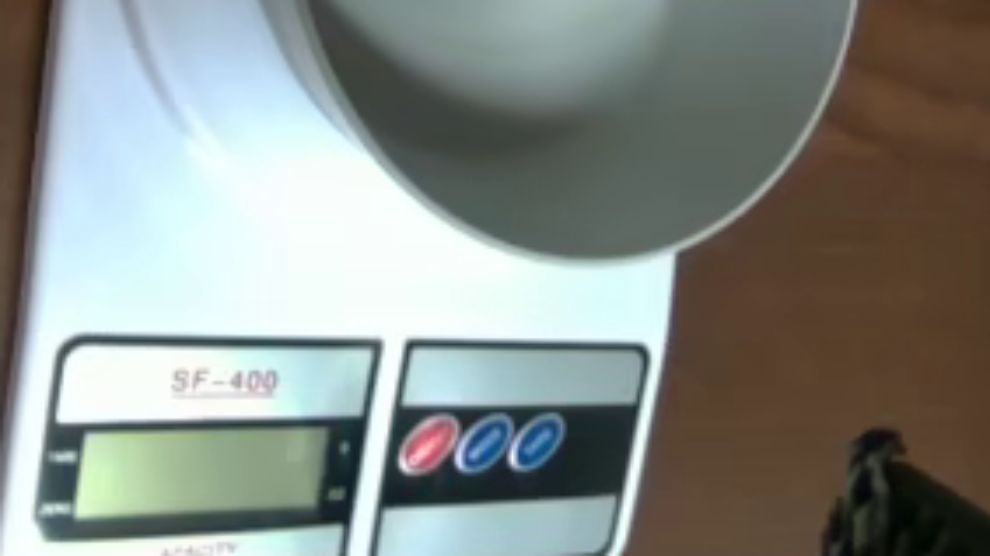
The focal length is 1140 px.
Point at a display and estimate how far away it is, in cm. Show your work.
Pixel: (155, 470)
Edge pixels: (81, 475), (322, 470)
Span in the image = sqrt((322 - 81)**2 + (475 - 470)**2) = 241 px
Physical span ~ 5.0 cm
Depth = focal length * physical span / span in the image = 1140 * 5.0 / 241 = 23.7 cm
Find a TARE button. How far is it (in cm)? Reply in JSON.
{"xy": [488, 435], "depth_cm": 25.9}
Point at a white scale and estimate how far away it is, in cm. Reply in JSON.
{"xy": [334, 396], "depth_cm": 24.0}
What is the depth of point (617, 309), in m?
0.272
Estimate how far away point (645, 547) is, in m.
0.306
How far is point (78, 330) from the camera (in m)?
0.213
